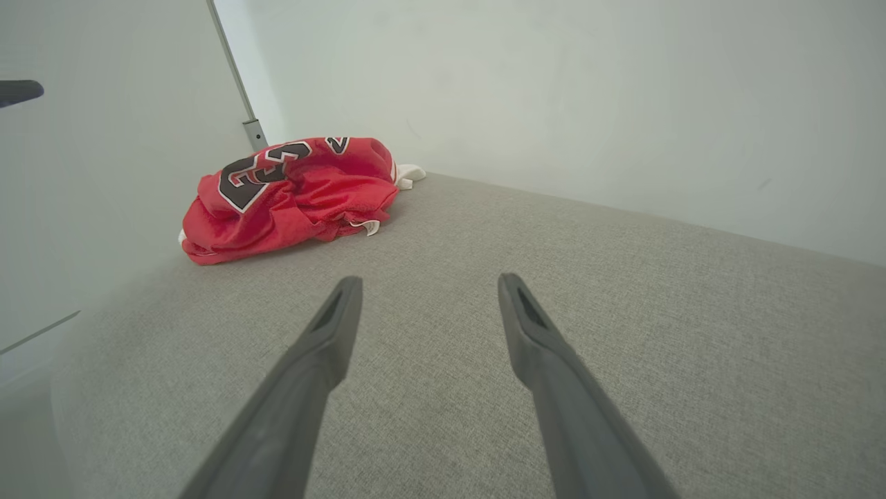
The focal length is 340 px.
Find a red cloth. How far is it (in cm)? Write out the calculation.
Pixel: (287, 196)
Opposite edges: (185, 216), (395, 174)
Size in the image = sqrt((395 - 185)**2 + (216 - 174)**2) = 214 px
True size ~ 23.2 cm
Depth = focal length * true size / size in the image = 340 * 23.2 / 214 = 36.9 cm
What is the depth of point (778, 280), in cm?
23.5
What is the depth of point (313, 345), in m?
0.08
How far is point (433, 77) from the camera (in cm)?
61.9
